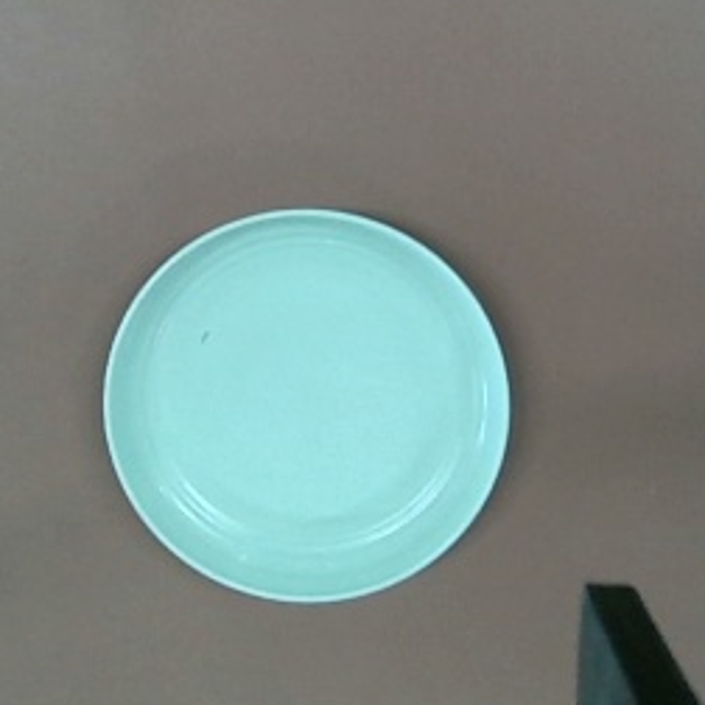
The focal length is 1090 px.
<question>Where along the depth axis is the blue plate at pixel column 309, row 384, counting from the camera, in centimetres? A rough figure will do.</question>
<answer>55 cm.</answer>
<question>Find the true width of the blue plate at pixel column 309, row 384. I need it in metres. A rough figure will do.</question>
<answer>0.20 m.</answer>
